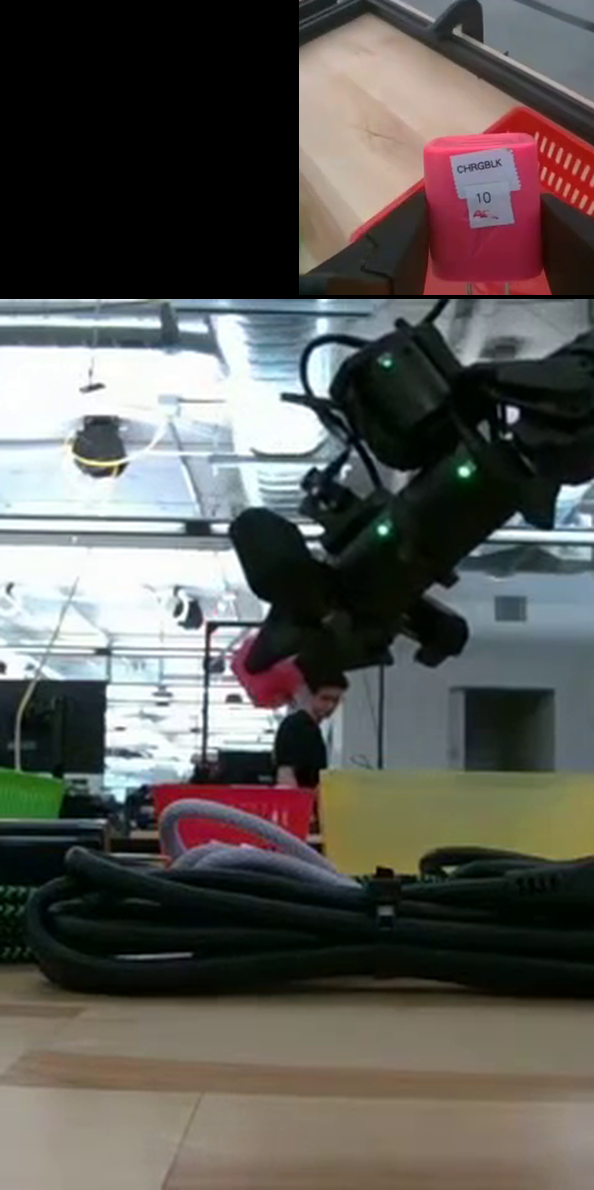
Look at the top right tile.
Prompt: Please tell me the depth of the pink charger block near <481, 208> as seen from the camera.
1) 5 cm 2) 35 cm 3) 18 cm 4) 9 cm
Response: 4

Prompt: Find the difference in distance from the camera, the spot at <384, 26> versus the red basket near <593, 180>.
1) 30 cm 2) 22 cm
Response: 2

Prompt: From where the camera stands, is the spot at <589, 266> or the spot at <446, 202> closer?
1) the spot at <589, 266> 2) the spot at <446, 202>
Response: 1

